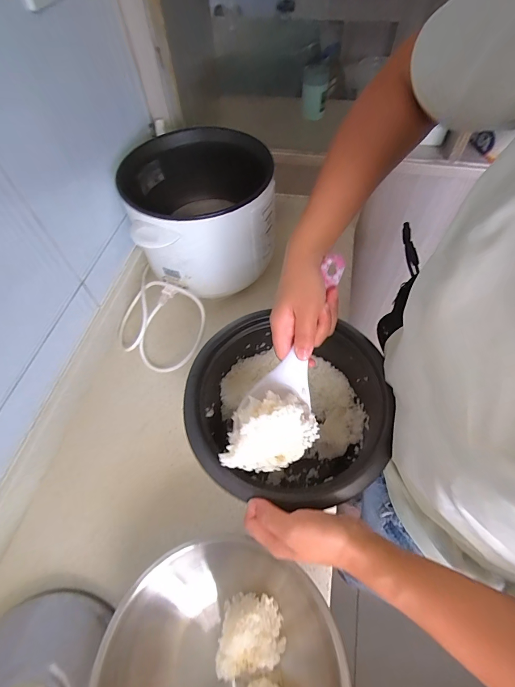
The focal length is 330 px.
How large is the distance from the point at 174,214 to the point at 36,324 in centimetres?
29.8

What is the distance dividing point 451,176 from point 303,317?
48.7cm

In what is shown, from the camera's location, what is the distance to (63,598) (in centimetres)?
37.0

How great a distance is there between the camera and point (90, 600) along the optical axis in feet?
1.217

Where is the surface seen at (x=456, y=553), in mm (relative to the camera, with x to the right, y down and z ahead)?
(179, 188, 296)

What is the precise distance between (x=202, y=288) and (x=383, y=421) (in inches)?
13.44

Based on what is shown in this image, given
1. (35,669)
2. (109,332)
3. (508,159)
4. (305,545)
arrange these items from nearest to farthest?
(508,159)
(305,545)
(35,669)
(109,332)

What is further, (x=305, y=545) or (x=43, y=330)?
(x=43, y=330)

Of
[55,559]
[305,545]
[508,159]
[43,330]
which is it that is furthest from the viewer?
[43,330]

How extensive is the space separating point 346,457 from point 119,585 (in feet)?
1.003

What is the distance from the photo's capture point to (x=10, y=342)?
428 millimetres

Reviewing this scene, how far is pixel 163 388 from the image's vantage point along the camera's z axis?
51.7 centimetres

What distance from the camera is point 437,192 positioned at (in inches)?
24.22

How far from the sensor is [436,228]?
66.7cm

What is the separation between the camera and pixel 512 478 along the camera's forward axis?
157 millimetres

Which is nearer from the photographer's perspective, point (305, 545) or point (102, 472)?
point (305, 545)

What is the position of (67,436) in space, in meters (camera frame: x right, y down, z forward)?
(-0.262, 0.128, 0.455)

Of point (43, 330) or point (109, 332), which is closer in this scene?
point (43, 330)

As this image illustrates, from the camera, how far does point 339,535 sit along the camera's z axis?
0.894ft

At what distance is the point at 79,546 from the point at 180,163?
0.605 meters

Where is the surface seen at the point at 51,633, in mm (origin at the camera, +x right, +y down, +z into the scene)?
(-217, 305, 348)

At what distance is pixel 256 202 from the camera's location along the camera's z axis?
459mm

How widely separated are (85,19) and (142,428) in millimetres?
551
